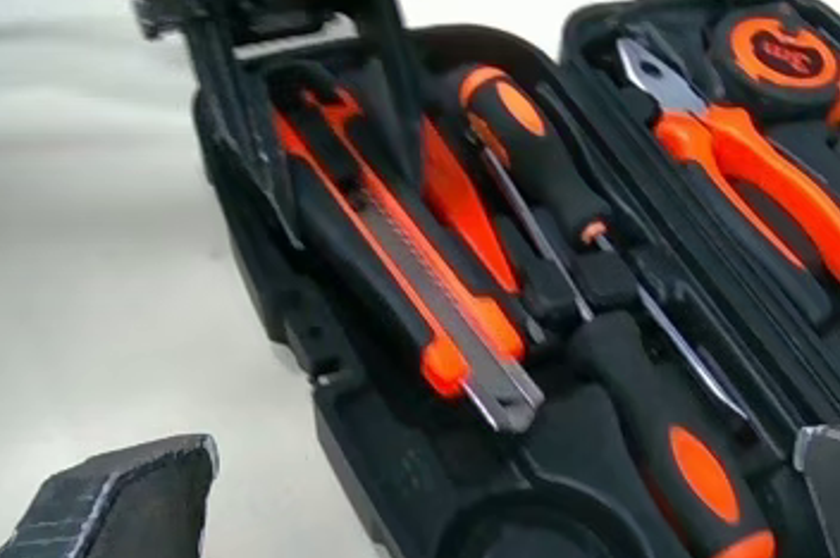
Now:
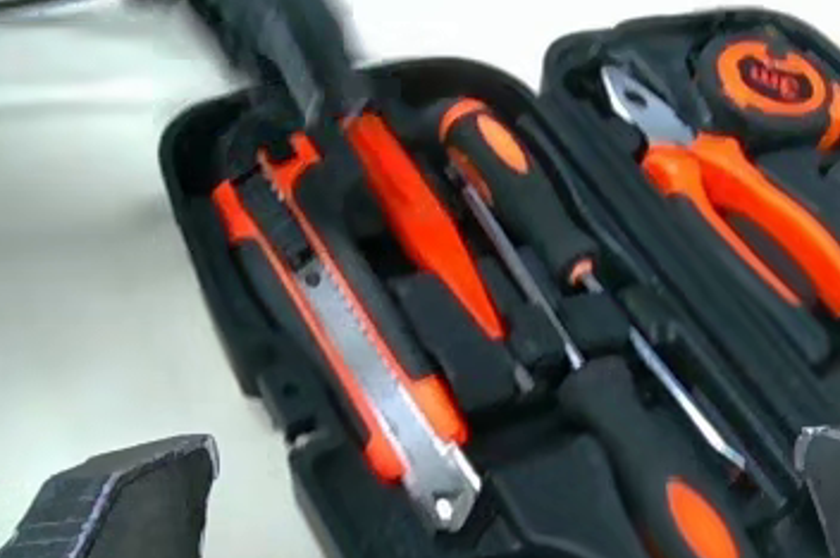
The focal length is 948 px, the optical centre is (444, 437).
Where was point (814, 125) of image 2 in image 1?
[824, 98]
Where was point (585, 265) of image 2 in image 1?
[598, 227]
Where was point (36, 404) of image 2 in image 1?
[69, 343]
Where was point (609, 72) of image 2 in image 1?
[625, 44]
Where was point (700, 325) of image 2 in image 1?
[706, 285]
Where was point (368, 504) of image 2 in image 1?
[386, 440]
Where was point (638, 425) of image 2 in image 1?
[645, 376]
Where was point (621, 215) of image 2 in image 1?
[634, 180]
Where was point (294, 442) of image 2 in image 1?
[317, 381]
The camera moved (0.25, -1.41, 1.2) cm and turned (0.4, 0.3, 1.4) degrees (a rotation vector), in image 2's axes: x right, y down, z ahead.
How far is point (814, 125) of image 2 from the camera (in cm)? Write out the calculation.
Match in image 1: (824, 98)
Lens distortion: small
With the camera's turn undone = (824, 98) rotated by (-0.4, -0.3, -1.4) degrees = (809, 97)
Disparity in y = 97 − 125 = -28 px
Pixels from centre = 97 − 437 = -340 px
Depth = (focal length × move down − pixels from centre × move ahead) ÷ disparity = (948 × (-1.41) − (-340) × 1.2) ÷ (-28) = (-1336.68 − (-408)) ÷ (-28) = -928.68 ÷ (-28) = 33.2 cm
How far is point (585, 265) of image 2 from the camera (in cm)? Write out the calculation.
Match in image 1: (598, 227)
Lens distortion: small
With the camera's turn undone = (598, 227) rotated by (-0.4, -0.3, -1.4) degrees = (588, 230)
Disparity in y = 230 − 265 = -35 px
Pixels from centre = 230 − 437 = -207 px
Depth = (focal length × move down − pixels from centre × move ahead) ÷ disparity = (948 × (-1.41) − (-207) × 1.2) ÷ (-35) = (-1336.68 − (-248.4)) ÷ (-35) = -1088.28 ÷ (-35) = 31.1 cm
